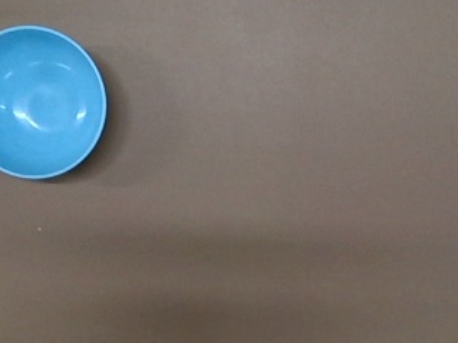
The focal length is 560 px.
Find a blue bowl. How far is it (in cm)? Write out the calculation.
Pixel: (32, 102)
Edge pixels: (31, 26), (31, 178)
Apparent size = 178 - 26 = 152 px
Actual size ≈ 13.6 cm
Distance = focal length × actual size / apparent size = 560 × 13.6 / 152 = 50.1 cm
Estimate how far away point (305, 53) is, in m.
0.53
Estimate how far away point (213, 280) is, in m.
0.56
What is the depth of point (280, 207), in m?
0.55
